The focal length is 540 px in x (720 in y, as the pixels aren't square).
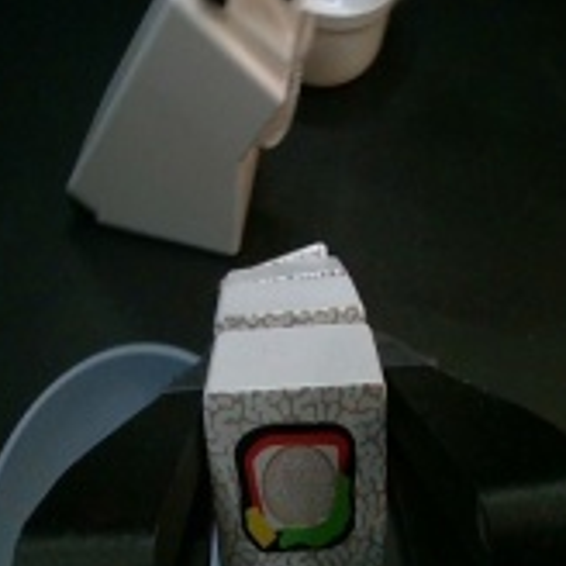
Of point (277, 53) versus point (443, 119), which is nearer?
point (277, 53)

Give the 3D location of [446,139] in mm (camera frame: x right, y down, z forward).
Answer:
(126, -83, 415)

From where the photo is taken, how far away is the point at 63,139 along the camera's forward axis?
38.9 cm

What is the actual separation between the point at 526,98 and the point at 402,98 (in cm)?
10.5

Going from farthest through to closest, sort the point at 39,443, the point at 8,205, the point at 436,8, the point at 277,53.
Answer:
1. the point at 436,8
2. the point at 8,205
3. the point at 277,53
4. the point at 39,443

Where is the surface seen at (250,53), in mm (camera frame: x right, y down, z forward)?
(-17, -88, 276)

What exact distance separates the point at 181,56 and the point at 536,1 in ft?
1.26

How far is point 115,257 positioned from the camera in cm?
34.9

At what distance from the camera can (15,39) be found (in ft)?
1.42

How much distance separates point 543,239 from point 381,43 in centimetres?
17.5

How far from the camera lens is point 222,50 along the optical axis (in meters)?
0.27

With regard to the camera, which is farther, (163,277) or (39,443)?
(163,277)

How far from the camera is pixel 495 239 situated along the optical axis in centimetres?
37.5

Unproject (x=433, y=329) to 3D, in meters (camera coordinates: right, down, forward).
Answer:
(0.094, 0.022, 0.341)

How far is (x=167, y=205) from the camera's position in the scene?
13.09 inches

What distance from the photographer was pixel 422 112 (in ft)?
1.40

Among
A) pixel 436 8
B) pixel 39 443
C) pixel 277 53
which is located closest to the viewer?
pixel 39 443

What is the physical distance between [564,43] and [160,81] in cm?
37.9

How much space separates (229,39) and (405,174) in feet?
0.57

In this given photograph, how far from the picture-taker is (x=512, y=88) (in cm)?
44.7

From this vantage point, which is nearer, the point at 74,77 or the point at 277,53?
the point at 277,53

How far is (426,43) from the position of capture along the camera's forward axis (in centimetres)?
46.5

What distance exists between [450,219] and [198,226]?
0.577ft
